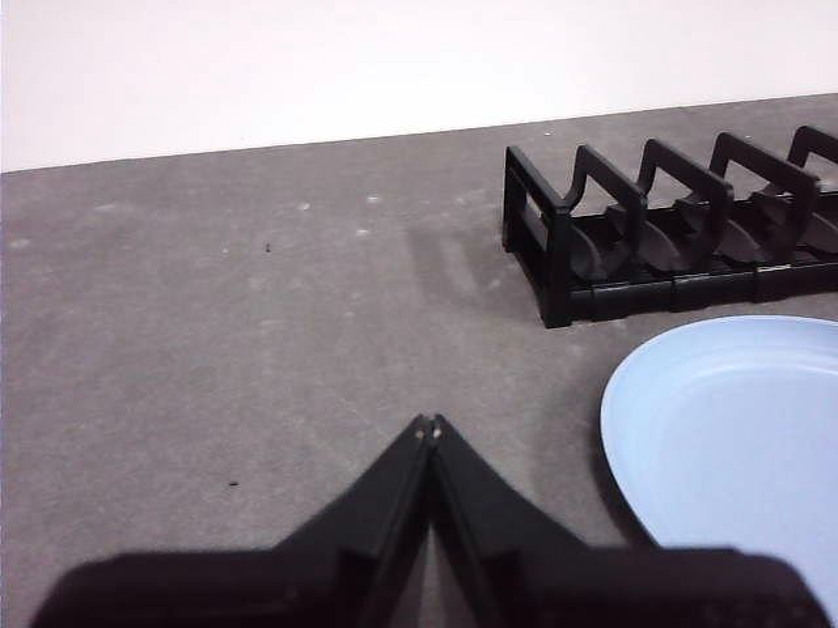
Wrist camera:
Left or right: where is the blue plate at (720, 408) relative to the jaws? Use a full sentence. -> The blue plate at (720, 408) lies to the gripper's right.
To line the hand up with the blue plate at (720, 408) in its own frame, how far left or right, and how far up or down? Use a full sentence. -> To line the gripper up with the blue plate at (720, 408) in its own frame, it should move 146 mm right and 77 mm down.
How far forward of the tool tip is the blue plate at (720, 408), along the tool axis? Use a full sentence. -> The remaining forward travel before the fingers are even with the blue plate at (720, 408) is 149 mm.
